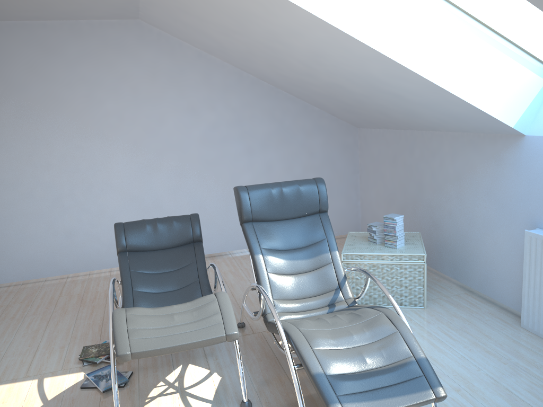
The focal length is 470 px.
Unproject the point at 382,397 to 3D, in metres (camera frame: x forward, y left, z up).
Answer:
(2.38, -0.56, -0.98)

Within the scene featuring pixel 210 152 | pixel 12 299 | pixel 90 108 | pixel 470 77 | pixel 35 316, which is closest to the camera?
pixel 470 77

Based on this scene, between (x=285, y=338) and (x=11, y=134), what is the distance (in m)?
4.21

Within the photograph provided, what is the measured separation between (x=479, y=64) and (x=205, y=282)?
2.64 meters

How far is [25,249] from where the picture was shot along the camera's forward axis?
18.0 feet

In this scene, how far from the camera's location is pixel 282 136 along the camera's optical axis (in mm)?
6101

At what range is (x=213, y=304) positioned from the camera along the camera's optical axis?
2792 mm

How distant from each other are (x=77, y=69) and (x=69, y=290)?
2.49 m

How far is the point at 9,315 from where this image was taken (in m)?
4.66

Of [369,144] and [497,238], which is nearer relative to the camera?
[497,238]

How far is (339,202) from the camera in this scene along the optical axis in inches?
255

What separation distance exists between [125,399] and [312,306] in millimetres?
1418

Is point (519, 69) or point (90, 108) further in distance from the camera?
point (90, 108)

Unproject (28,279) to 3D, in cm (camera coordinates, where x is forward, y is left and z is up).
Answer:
(555, 287, -89)

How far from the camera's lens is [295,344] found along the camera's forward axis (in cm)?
263

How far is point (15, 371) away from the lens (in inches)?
141

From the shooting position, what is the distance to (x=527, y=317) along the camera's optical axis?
3.66 metres

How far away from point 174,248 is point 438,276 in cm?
275

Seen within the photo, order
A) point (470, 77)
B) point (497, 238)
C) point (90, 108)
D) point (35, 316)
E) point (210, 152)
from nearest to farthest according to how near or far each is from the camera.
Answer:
point (470, 77) → point (497, 238) → point (35, 316) → point (90, 108) → point (210, 152)

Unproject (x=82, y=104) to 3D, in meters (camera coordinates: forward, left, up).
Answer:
(5.39, 2.17, 1.13)

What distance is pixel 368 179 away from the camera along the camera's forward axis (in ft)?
20.5

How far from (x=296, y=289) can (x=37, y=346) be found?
2277mm

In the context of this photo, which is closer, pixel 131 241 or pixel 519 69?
pixel 519 69
